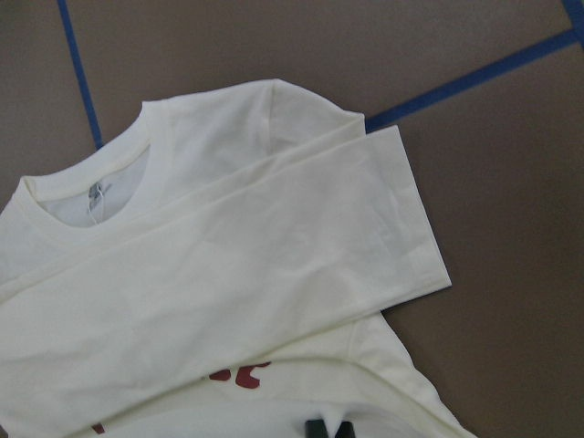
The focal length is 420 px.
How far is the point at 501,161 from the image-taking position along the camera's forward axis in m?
0.28

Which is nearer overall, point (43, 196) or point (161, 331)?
point (161, 331)

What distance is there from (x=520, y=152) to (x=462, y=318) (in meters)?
0.12

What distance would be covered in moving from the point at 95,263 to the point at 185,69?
193 mm

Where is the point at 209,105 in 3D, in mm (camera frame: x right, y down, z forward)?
(-72, -97, 363)

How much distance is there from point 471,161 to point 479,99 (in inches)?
1.67

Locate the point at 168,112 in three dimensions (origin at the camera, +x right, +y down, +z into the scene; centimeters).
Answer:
(-11.1, -9.4, 37.6)

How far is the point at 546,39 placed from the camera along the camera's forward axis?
27.7 centimetres

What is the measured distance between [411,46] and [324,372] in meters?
0.25

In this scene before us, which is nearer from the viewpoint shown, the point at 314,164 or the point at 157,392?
the point at 314,164

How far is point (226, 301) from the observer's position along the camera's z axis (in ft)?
1.10

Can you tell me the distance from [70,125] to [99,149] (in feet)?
0.16

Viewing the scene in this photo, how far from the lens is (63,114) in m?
0.43

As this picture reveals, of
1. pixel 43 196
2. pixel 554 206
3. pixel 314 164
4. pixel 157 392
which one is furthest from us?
pixel 43 196

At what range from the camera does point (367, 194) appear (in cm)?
31.0

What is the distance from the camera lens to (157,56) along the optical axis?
39.0cm

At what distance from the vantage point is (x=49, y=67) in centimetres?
43.8

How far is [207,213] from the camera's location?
345 mm

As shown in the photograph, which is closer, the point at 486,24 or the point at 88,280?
the point at 486,24

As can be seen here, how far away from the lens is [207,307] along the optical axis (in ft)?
1.11

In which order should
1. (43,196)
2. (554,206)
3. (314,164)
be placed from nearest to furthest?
(554,206), (314,164), (43,196)

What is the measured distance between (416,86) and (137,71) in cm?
25.7

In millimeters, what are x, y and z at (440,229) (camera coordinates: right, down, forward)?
(104, 8, 297)
